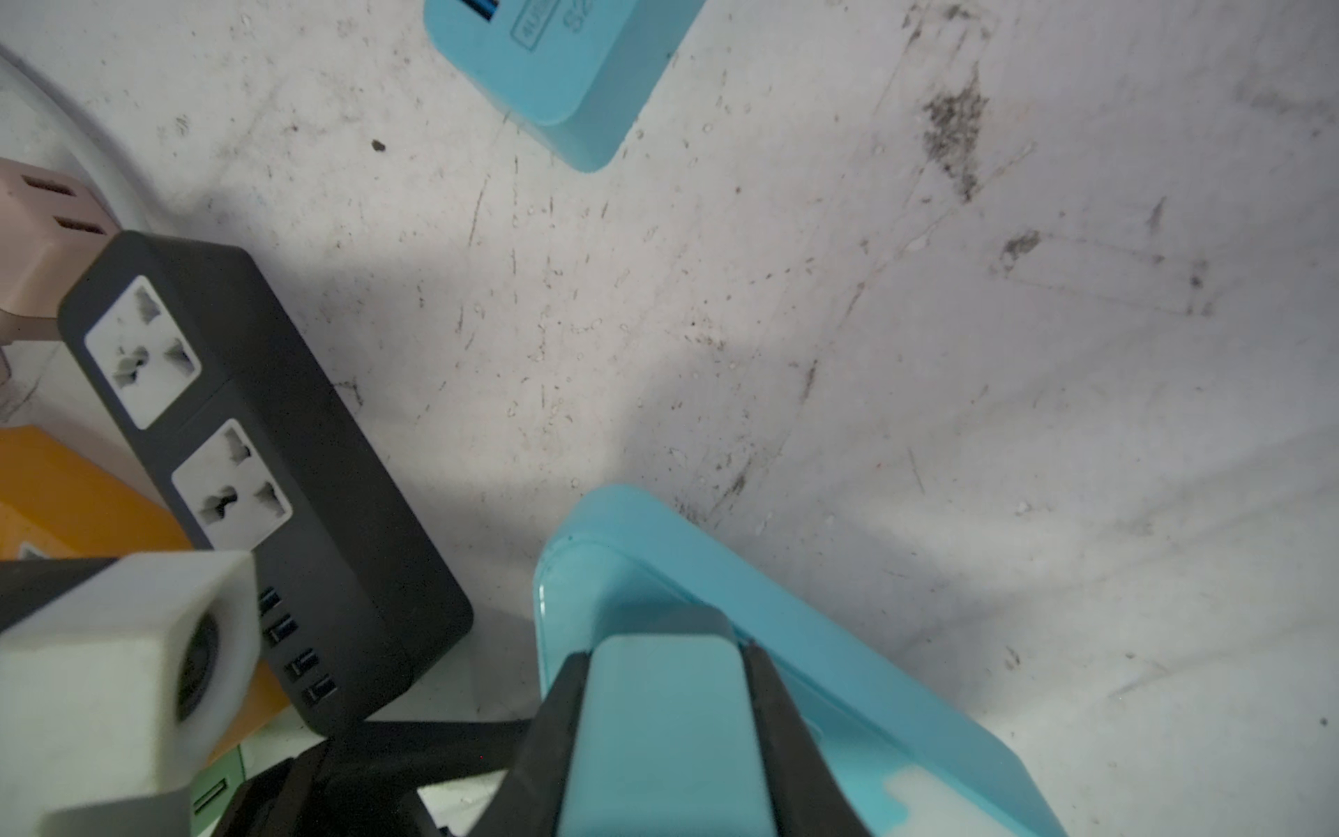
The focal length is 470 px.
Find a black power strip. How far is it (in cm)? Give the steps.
Position in the image: (268, 448)
Opposite edges: (118, 236), (404, 691)
Apparent size = √((404 - 118)² + (691 - 236)²) = 537 px
Real size ≈ 15.6 cm
Distance = focal length × real size / apparent size = 470 × 15.6 / 537 = 13.7 cm
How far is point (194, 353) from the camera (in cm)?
14.3
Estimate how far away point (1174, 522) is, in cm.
12.9
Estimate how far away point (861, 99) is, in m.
0.131
